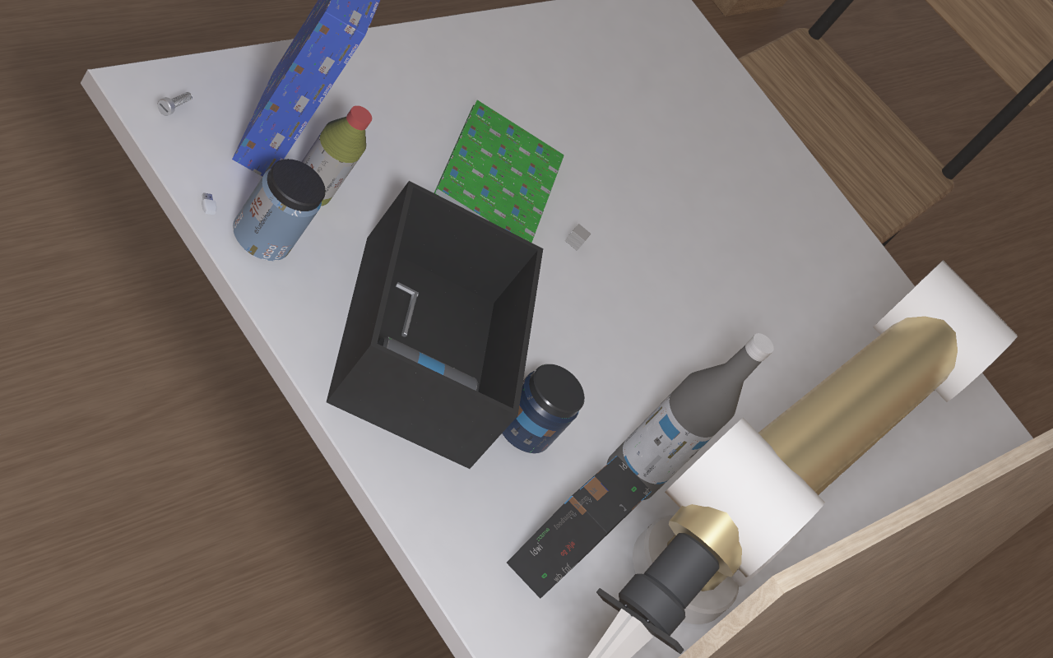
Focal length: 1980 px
In this image, the depth of the book at [500, 172] is roughly 281 centimeters.
The direct distance between the spot at pixel [415, 288] and the bolt at [172, 104] works out to 39 centimeters.
The estimated depth of the spot at pixel [499, 340] from the camera is 255 centimeters.
Out of the jar at [545, 408] and the spot at pixel [843, 375], closest to the camera is the spot at pixel [843, 375].
Along the camera's viewing axis, the bolt at [172, 104] is 253 centimeters out.
The estimated depth of the box at [303, 80] from the camera is 245 centimeters.
Of the spot at pixel [415, 606] and the spot at pixel [252, 168], the camera is farther from the spot at pixel [415, 606].
